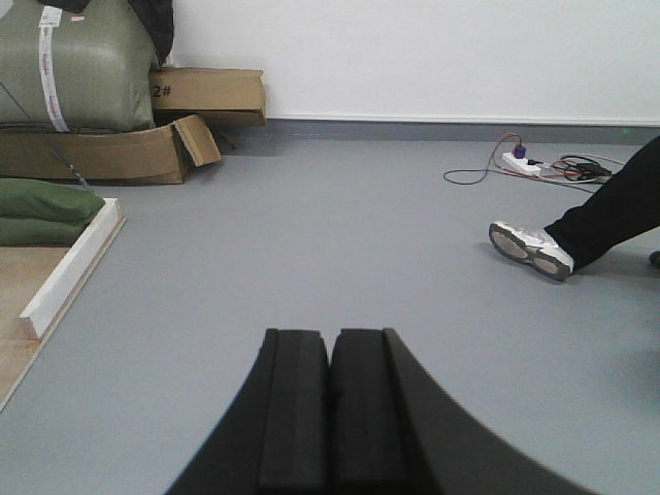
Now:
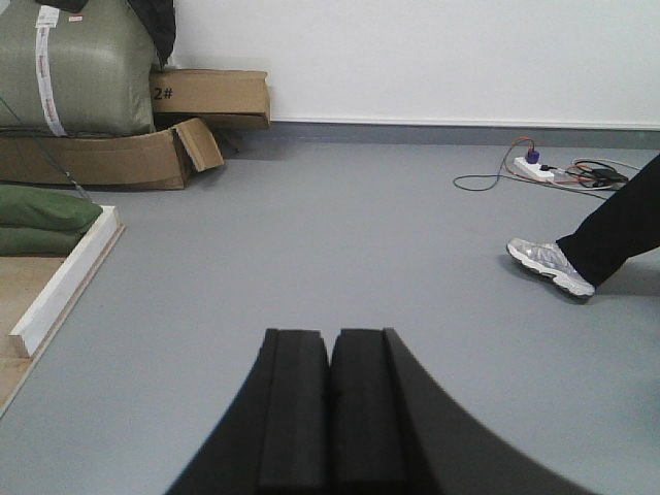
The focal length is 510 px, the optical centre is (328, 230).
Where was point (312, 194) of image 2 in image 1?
[308, 188]
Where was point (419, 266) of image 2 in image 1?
[410, 254]
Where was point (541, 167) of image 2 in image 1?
[528, 162]
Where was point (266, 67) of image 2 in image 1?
[262, 66]
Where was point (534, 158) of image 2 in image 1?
[521, 153]
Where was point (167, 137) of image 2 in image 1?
[166, 133]
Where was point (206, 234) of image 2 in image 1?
[205, 226]
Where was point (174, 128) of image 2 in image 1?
[173, 124]
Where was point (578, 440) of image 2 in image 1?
[558, 410]
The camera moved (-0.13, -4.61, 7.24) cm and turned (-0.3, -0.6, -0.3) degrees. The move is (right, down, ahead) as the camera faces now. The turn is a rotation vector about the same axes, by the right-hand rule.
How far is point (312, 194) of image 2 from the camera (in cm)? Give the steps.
In image 1: (308, 188)
Lens distortion: small
With the camera's turn undone = (308, 188) rotated by (0.3, 0.6, 0.3) degrees = (314, 185)
Parallax in y = 185 - 194 = -9 px, too small to triangulate
Estimated depth ≈ 214.2 cm
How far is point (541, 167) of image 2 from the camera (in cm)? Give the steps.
In image 1: (528, 162)
Lens distortion: small
With the camera's turn undone = (528, 162) rotated by (0.3, 0.6, 0.3) degrees = (535, 160)
Parallax in y = 160 - 167 = -7 px, too small to triangulate
Estimated depth ≈ 233.9 cm
